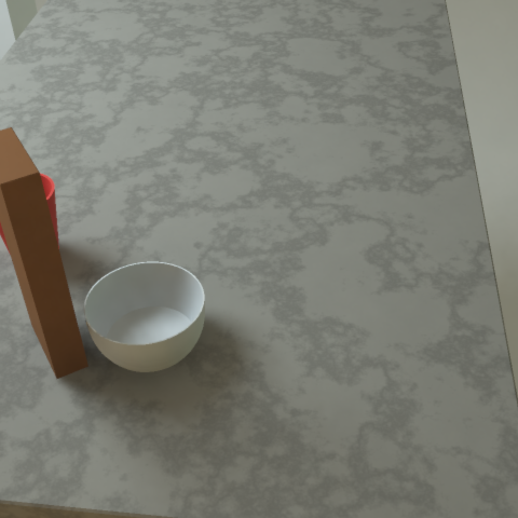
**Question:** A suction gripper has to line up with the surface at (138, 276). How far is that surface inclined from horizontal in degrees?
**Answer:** 85

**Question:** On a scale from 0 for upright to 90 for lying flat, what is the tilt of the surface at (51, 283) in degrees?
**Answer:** 0

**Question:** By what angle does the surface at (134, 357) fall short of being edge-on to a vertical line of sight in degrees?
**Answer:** 7

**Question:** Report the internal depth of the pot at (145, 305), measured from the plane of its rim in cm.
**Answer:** 4.9

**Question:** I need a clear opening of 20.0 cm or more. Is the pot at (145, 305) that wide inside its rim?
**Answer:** no

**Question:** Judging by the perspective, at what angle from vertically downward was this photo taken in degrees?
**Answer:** 50

